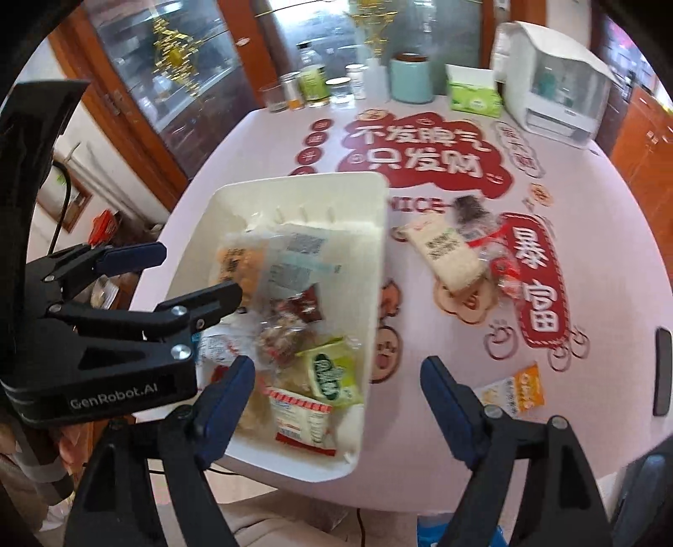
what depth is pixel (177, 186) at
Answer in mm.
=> 1060
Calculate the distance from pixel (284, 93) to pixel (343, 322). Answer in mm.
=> 656
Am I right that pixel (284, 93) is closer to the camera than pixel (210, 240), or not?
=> No
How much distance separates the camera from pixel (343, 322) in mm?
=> 295
